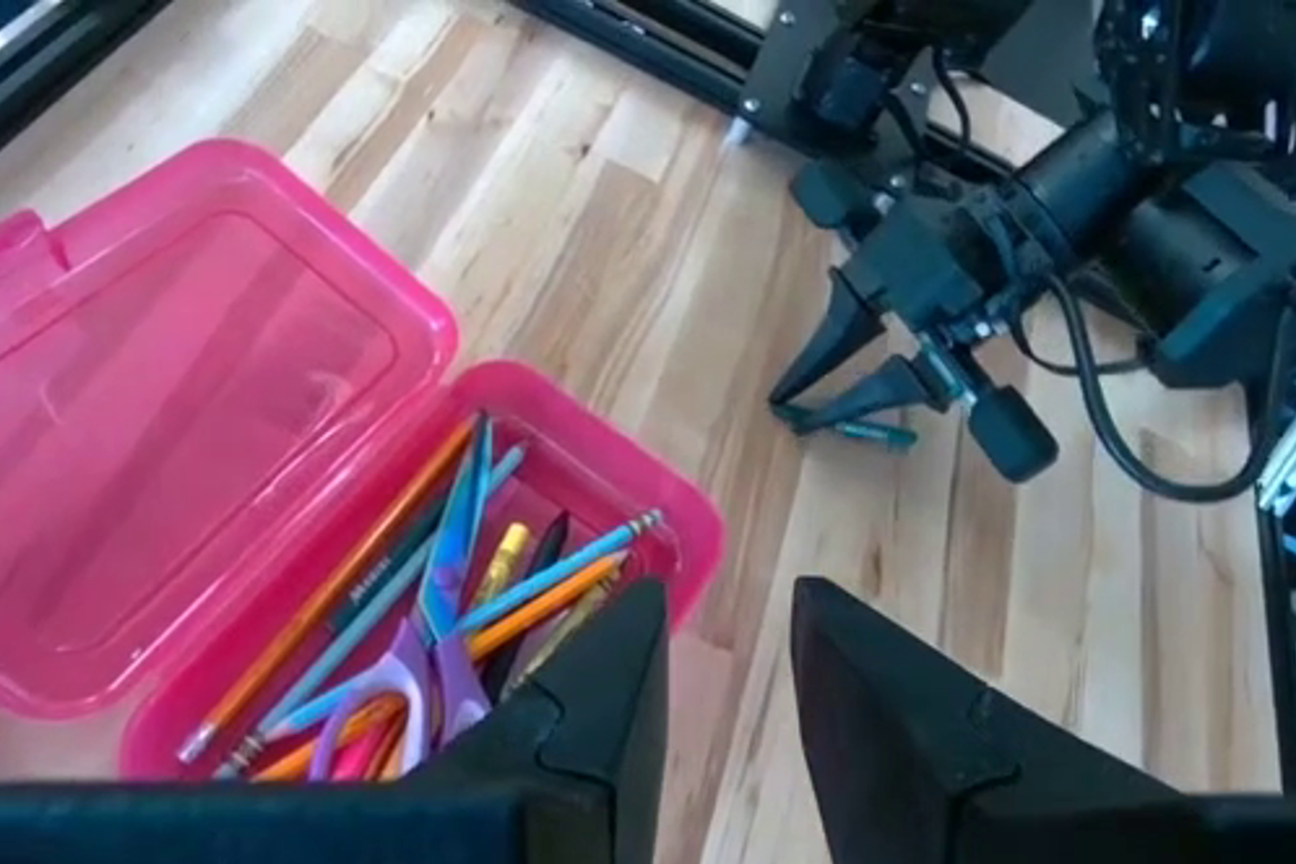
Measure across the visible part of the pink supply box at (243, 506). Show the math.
True span ≈ 20.9 cm
Edge pixels: (81, 715), (417, 284)
Span in pixels = √((417 - 81)² + (715 - 284)²) = 546 px
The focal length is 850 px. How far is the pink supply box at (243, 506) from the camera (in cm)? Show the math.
Distance from the camera = focal length × true span / span in pixels = 850 × 20.9 / 546 = 32.5 cm
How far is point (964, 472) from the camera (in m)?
0.481
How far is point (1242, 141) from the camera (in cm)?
33.6
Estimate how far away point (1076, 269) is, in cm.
37.2
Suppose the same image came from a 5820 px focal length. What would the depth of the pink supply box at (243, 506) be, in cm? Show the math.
Distance from the camera = focal length × true span / span in pixels = 5820 × 20.9 / 546 = 222.8 cm
